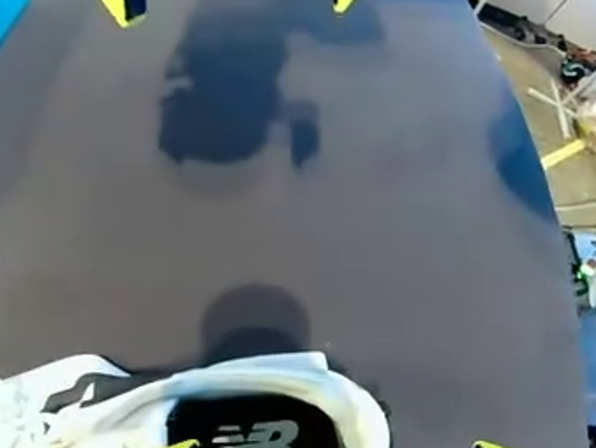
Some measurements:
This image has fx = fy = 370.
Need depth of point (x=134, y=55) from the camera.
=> Around 0.326 m.
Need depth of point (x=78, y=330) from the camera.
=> Around 0.222 m.
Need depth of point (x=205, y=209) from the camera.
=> Around 0.266 m.
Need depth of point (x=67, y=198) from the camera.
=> Around 0.259 m.
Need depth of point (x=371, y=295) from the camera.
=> Around 0.254 m.
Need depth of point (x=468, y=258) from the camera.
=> Around 0.276 m.
